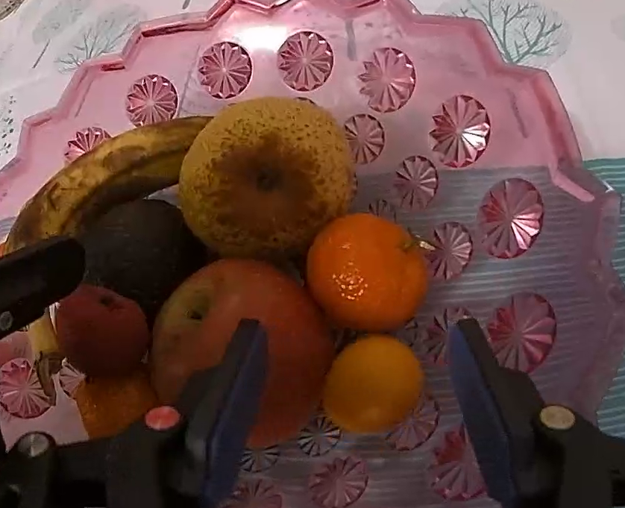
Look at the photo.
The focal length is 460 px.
The spot at (33, 69) is it farther from camera than the spot at (396, 353)?
a) Yes
b) No
Answer: a
The spot at (563, 1) is it farther from camera than the spot at (347, 186)?
a) Yes
b) No
Answer: a
The spot at (465, 261) is it farther from camera than the spot at (504, 470)?
a) Yes
b) No
Answer: a
how far is the spot at (396, 353) from the spot at (465, 261) in real life
a) 10 centimeters
b) 5 centimeters
c) 44 centimeters
d) 21 centimeters
Answer: b
What depth does the camera see the spot at (2, 184) at?
a) 4 centimeters
b) 19 centimeters
c) 9 centimeters
d) 2 centimeters
Answer: b
What is the Euclidean distance between the spot at (563, 1) and the spot at (347, 186)?
a) 46 centimeters
b) 92 centimeters
c) 23 centimeters
d) 185 centimeters
Answer: c
